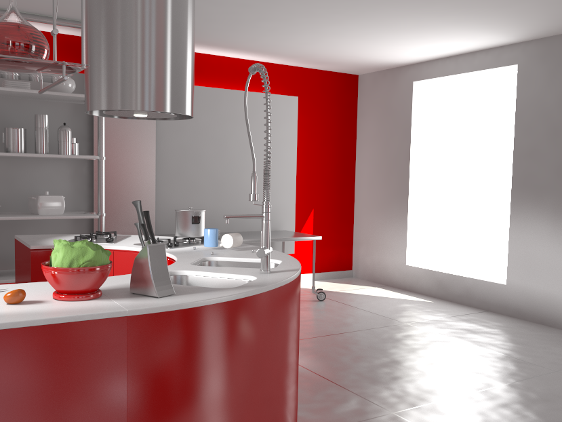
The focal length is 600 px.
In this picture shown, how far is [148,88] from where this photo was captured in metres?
3.40

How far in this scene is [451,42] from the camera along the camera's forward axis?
5.70 meters

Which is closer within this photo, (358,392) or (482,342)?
(358,392)

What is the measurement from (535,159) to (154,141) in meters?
3.62

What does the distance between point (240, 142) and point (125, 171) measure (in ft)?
4.33

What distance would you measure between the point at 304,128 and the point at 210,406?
18.0 feet

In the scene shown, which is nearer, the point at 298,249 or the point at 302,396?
the point at 302,396

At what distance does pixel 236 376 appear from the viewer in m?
2.19

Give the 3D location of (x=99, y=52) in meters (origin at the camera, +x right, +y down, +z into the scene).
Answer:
(-1.01, -0.89, 3.41)

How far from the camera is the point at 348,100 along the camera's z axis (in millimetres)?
7623

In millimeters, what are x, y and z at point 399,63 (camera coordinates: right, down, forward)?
(1346, -1672, 6826)

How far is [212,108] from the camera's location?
6.34 m

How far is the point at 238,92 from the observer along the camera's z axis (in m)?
6.49

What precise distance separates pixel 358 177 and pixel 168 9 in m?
4.62

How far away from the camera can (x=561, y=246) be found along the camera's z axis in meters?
5.27

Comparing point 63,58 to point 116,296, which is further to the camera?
point 63,58

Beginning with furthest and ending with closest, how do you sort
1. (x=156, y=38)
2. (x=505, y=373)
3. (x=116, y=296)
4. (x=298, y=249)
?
(x=298, y=249) → (x=505, y=373) → (x=156, y=38) → (x=116, y=296)

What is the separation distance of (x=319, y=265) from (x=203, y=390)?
218 inches

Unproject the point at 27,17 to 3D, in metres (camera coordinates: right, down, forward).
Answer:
(-2.10, -1.60, 5.06)

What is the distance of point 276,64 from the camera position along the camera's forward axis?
23.1 ft

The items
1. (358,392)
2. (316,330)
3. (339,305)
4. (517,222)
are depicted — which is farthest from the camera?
(339,305)

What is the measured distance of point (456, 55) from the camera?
6285 mm

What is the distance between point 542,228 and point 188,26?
368 cm
